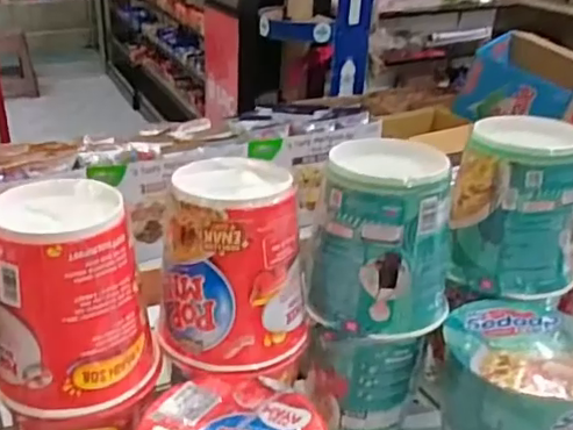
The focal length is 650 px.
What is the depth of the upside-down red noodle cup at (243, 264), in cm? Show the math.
Edge pixels: (231, 157), (231, 373)
Physical size ≈ 13.9 cm
Apparent size = 373 - 157 = 216 px
Distance from the camera = focal length * physical size / apparent size = 650 * 13.9 / 216 = 41.8 cm
